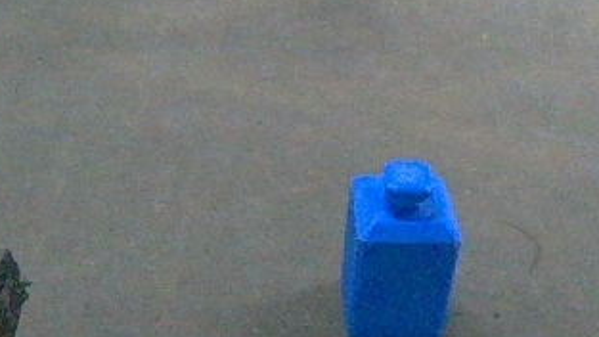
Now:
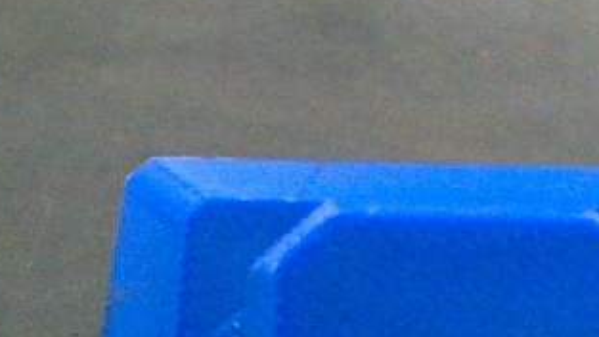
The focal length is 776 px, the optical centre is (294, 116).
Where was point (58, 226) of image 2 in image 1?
[69, 204]
